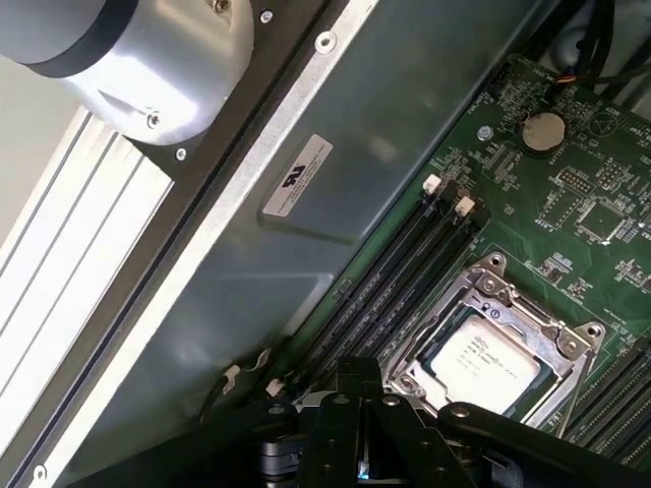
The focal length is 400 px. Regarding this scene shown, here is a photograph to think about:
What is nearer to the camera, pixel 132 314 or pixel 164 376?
pixel 132 314

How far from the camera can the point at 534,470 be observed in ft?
0.309

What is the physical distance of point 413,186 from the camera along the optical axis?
22.8 cm

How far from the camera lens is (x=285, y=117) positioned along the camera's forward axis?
91 millimetres

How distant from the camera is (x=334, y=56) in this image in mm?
88

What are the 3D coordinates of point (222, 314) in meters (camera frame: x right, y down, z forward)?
(-0.041, 0.026, 0.159)

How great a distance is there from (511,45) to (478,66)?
3.1 centimetres

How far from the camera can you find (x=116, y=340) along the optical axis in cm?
10.5

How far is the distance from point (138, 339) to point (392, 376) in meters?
0.155

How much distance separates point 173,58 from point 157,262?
200 millimetres

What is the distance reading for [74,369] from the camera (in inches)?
4.22

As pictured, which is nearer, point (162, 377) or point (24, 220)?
point (162, 377)

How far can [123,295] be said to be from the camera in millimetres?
102

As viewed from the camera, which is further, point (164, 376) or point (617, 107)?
point (617, 107)

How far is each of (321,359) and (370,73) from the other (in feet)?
0.553

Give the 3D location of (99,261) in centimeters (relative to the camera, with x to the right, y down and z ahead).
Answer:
(-19.7, 1.1, 34.6)

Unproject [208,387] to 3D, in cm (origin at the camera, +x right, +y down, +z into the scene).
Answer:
(-5.9, 6.9, 19.9)

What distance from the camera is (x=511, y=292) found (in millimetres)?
203

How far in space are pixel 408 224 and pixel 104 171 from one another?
0.275m

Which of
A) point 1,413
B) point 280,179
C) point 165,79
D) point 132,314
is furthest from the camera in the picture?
point 1,413

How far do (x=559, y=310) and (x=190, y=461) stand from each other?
0.185 metres

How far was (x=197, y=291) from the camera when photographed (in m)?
0.132

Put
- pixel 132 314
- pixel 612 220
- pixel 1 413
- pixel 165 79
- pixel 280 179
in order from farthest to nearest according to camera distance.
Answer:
pixel 1 413
pixel 165 79
pixel 612 220
pixel 280 179
pixel 132 314
